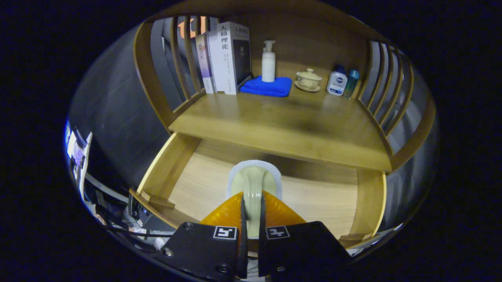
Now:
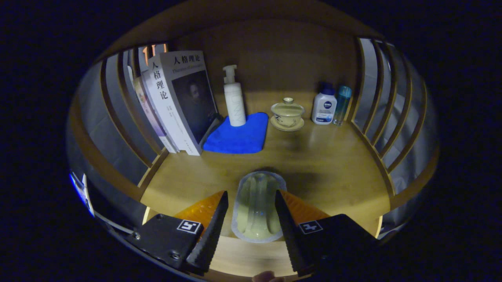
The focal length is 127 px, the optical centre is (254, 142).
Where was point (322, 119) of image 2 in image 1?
[334, 90]
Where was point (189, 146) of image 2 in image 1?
[230, 85]
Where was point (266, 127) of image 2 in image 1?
[290, 85]
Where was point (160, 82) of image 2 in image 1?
[225, 38]
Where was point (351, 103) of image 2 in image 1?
[360, 85]
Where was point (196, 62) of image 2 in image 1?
[245, 34]
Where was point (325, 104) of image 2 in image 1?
[338, 79]
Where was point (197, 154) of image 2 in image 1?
[233, 93]
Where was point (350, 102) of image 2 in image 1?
[358, 85]
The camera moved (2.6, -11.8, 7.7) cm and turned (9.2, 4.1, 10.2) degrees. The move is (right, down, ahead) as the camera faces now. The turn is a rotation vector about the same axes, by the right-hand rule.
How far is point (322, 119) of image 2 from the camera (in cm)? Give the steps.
In image 1: (334, 90)
Lens distortion: too large to triangulate
Estimated depth ≈ 30.5 cm
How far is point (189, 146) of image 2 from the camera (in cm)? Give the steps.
In image 1: (230, 85)
Lens distortion: too large to triangulate
Estimated depth ≈ 25.1 cm
